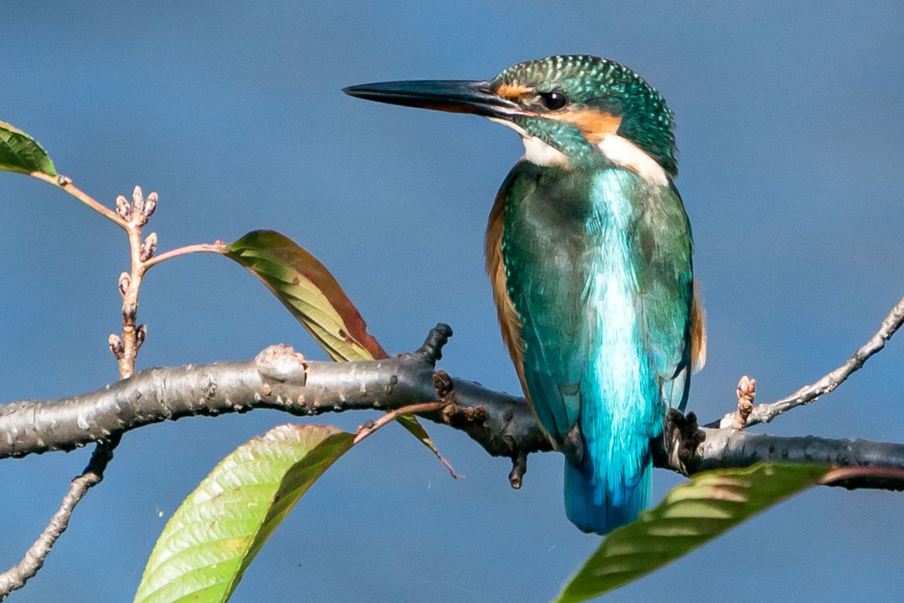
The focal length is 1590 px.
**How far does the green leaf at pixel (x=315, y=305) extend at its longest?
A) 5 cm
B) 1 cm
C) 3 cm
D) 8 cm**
D

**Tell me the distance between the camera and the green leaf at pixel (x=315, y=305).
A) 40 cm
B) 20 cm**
A

